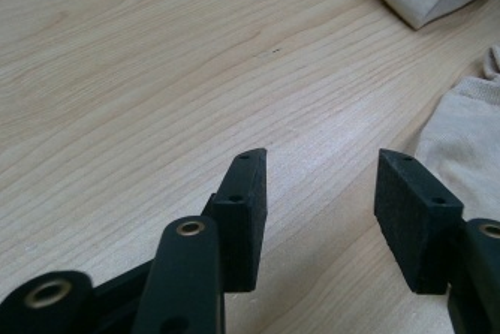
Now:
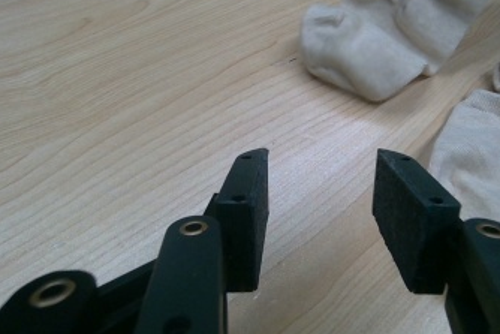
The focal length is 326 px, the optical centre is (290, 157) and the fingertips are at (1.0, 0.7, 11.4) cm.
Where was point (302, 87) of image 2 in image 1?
[285, 78]
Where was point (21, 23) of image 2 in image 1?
out of view
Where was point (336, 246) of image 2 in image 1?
[319, 242]
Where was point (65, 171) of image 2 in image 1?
[38, 171]
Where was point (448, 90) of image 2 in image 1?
[437, 78]
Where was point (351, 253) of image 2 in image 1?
[334, 249]
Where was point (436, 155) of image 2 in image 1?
[422, 144]
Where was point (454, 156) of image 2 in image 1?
[441, 146]
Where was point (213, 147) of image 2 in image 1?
[193, 142]
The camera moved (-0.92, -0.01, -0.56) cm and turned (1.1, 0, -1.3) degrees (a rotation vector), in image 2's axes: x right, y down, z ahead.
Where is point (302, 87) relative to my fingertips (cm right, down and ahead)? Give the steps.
Same point in image 1: (285, 78)
Lens distortion: small
With the camera's turn undone = (285, 78) rotated by (-1.1, 0, 1.3) degrees = (287, 85)
Parallax in x = 287 - 302 = -15 px
Pixels from centre = 287 - 290 = -3 px
Depth = (focal length * move right - pixels from centre * move ahead) / parallax = (326 * (-0.92) - (-3) * (-0.56)) / (-15) = (-299.92 - 1.68) / (-15) = -301.6 / (-15) = 20.1 cm
Right of the camera = (x - centre x) * depth / focal length = (302 - 290) * 20.1 / 326 = 0.7 cm
Down from the camera = (y - centre y) * depth / focal length = (87 - 157) * 20.1 / 326 = -4.3 cm
Offset = (right, down, depth) - fingertips = (0.7, -4.3, 20.1) - (1.0, 0.7, 11.4) = (-0.3, -5.0, 8.7) cm
Between the fingers? no
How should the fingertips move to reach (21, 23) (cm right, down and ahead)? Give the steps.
Same point in image 1: out of view, so can't triangulate
Depth by eye ≈ 21.9 cm
Right of the camera ≈ -18.3 cm
Down from the camera ≈ -9.1 cm
Offset = (right, down, depth) - fingertips = (-18.3, -9.1, 21.9) - (1.0, 0.7, 11.4) = (-19.3, -9.8, 10.5) cm
Between the fingers? no
